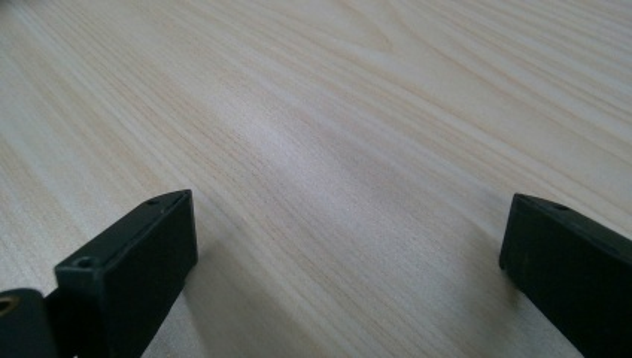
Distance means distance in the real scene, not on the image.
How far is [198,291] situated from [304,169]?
0.165 ft

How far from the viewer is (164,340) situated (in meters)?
0.088

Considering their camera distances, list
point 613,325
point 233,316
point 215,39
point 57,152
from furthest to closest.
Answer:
point 215,39
point 57,152
point 233,316
point 613,325

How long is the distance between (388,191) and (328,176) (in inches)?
0.81

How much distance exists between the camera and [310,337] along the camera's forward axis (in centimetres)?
8.8

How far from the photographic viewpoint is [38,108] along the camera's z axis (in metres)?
0.125

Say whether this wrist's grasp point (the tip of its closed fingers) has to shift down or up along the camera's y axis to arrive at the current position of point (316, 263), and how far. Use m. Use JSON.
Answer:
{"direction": "down", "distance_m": 0.019}

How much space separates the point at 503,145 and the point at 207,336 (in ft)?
0.377

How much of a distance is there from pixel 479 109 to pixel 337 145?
5.7cm

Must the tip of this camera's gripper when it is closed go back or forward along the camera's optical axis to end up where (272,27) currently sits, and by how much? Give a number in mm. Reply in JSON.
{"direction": "forward", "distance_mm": 33}

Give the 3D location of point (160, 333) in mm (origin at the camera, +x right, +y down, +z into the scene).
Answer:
(-42, 42, 88)

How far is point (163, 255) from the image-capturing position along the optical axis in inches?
2.62

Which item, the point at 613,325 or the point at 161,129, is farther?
the point at 161,129

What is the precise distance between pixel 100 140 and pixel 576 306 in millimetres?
147

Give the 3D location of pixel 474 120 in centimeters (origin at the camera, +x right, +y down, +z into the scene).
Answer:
(6.0, -2.2, 12.1)

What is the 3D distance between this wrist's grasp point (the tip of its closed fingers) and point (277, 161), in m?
0.025

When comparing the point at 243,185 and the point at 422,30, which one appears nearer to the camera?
the point at 243,185

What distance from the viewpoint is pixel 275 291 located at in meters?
0.094

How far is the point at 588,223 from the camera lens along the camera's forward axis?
6.8cm

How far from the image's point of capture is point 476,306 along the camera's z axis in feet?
0.300

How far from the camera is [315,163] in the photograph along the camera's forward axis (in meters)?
0.113

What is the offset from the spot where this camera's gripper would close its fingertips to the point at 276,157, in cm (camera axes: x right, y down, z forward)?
(-2.3, -1.4, 0.2)

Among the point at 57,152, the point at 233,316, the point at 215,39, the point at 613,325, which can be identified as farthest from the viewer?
the point at 215,39

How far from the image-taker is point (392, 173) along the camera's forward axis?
111 millimetres

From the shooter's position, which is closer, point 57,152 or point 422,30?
point 57,152

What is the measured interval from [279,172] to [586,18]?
158 mm

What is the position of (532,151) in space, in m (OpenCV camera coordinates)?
(0.078, -0.010, 0.115)
